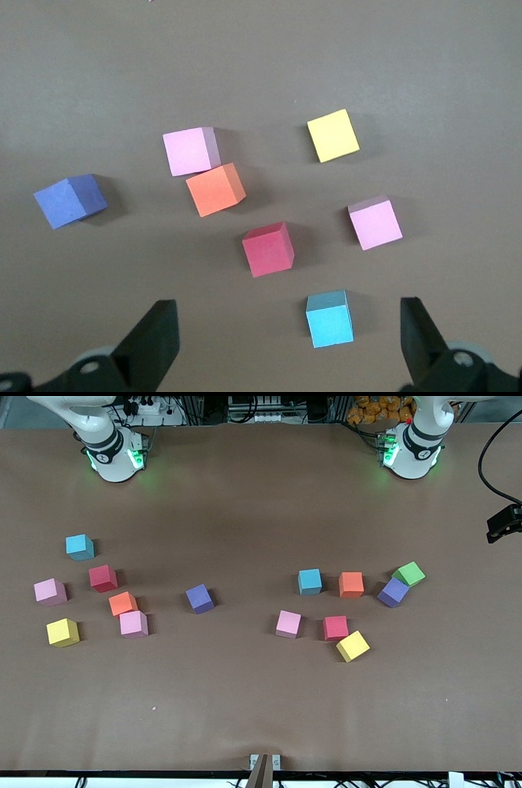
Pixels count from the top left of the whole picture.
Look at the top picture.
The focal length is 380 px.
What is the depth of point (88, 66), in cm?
60.1
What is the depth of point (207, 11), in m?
0.588
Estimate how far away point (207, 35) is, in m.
0.591
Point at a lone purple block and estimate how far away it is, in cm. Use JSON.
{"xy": [70, 200], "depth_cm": 55.5}
